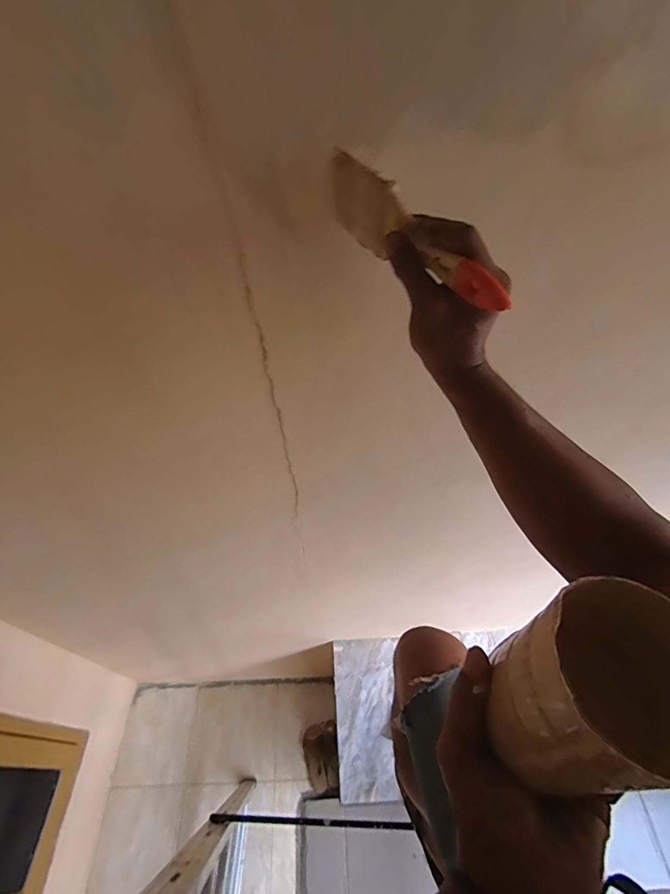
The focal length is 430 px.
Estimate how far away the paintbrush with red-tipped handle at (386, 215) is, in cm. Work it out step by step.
Edges: (333, 153), (508, 310)
Physical span ~ 19.4 cm
Span in pixels = sqrt((508 - 333)**2 + (310 - 153)**2) = 235 px
Distance from the camera = focal length * physical span / span in pixels = 430 * 19.4 / 235 = 35.5 cm
